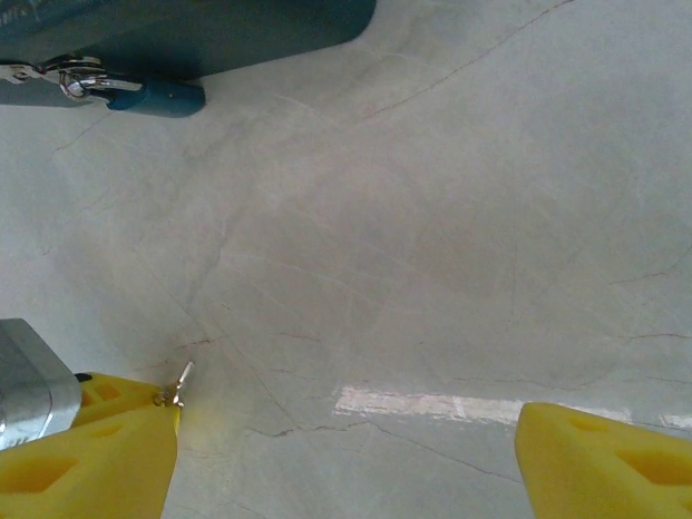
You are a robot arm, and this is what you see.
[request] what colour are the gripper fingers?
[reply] bright yellow
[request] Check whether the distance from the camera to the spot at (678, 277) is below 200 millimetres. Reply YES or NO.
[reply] YES
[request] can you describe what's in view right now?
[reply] the camera is looking down at a grey, cracked surface with a pale stripe across the lower part. a dark teal object with a shiny metal clasp pokes in at the top left, and two yellow gripper fingers show at the bottom. there's also a silvery metal piece at the left edge.
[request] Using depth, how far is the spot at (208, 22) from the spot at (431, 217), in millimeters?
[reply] ~80 millimetres
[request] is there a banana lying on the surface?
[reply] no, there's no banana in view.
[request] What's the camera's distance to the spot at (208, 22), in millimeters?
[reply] ~100 millimetres
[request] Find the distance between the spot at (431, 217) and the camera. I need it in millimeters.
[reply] ~137 millimetres
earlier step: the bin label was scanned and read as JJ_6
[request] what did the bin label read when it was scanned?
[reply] the bin label read JJ_6.
